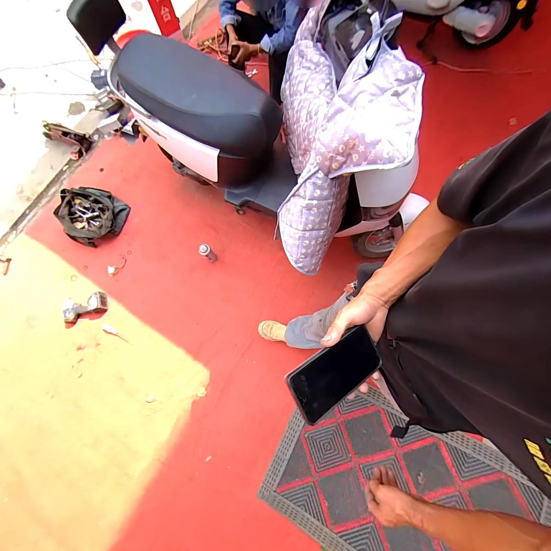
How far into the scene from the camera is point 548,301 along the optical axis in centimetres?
18.3

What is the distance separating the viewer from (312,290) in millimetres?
1529

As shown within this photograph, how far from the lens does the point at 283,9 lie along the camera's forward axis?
1.371 metres

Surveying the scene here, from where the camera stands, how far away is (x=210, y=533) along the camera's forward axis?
1269mm

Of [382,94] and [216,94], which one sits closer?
[382,94]

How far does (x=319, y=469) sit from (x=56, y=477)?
4.554 ft

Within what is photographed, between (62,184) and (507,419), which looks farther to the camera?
(62,184)

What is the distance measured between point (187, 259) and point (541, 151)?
1.662 m

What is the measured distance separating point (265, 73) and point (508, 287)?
8.543ft

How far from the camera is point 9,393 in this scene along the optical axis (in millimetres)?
1470

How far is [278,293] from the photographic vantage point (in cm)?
155.9

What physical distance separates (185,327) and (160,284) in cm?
32.8

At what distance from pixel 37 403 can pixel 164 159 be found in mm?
1706

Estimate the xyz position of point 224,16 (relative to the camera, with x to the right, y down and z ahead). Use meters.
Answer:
(-0.315, -1.589, 1.571)

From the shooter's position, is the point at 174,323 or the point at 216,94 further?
the point at 174,323

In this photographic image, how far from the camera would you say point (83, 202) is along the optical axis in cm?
173.9

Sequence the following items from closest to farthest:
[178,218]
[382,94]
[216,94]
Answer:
[382,94] → [216,94] → [178,218]

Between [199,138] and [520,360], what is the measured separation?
1193 millimetres

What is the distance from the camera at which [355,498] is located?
130.2cm

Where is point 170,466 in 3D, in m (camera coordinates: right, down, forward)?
(-0.555, 1.009, 1.353)

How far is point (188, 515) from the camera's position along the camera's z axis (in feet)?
4.243

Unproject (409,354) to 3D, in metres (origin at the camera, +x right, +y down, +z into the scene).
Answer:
(0.216, 0.128, 0.414)

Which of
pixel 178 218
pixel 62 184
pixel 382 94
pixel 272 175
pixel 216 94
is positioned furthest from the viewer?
pixel 62 184
